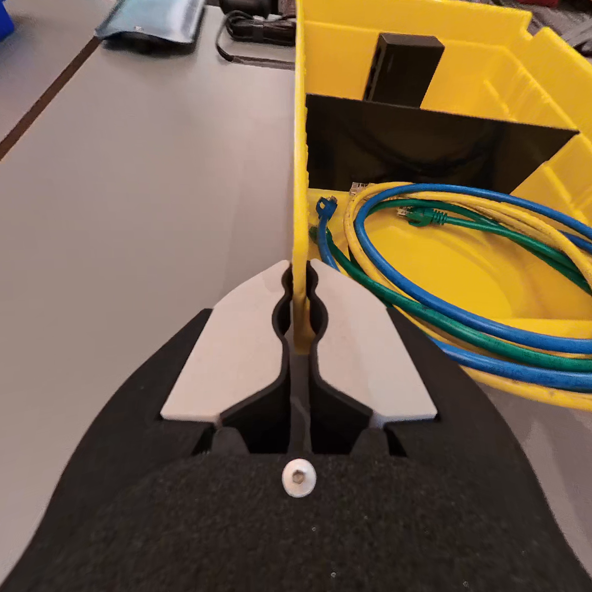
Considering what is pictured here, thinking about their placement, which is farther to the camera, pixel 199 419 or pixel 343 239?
pixel 343 239

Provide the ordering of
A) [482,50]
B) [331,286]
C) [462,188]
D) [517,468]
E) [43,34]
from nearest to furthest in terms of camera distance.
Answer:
[517,468]
[331,286]
[462,188]
[482,50]
[43,34]

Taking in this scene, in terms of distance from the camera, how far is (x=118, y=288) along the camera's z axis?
0.191 meters

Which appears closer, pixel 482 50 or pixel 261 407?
pixel 261 407

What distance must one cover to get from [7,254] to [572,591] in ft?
0.965

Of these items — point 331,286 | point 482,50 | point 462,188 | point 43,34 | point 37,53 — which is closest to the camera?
point 331,286

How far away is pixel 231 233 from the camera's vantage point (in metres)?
0.220

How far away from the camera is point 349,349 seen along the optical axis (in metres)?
0.080

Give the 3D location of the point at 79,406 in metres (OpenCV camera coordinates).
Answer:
(-0.117, 0.059, 0.157)

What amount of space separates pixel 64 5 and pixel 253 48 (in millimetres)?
301

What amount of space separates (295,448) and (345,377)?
0.341 feet

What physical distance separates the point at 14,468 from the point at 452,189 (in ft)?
1.008

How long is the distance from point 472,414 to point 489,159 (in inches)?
8.89

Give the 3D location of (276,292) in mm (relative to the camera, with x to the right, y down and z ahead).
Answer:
(-7, -2, 102)

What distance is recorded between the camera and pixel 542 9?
9.033ft

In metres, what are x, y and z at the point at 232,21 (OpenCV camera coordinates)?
(-0.085, -0.370, 0.362)

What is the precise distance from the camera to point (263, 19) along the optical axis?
0.359 meters

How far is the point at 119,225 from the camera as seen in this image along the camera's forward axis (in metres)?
0.215

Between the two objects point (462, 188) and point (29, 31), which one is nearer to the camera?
point (462, 188)

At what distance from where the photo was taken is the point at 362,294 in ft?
0.329

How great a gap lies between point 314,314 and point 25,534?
164 mm

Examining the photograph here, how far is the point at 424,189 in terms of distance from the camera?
201 mm

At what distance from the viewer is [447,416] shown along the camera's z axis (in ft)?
0.206
